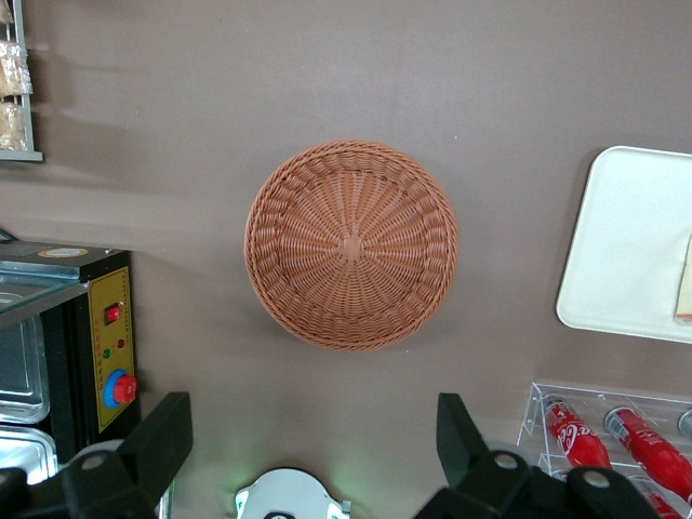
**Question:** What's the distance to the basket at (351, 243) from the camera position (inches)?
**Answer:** 24.2 in

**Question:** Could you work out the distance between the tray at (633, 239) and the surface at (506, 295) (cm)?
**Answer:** 19.2 cm

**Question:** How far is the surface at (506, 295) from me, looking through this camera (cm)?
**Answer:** 63.1 cm

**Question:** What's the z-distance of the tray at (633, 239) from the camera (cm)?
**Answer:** 59.8 cm

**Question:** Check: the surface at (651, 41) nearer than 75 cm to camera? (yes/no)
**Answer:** yes

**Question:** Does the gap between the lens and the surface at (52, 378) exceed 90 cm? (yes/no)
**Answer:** no

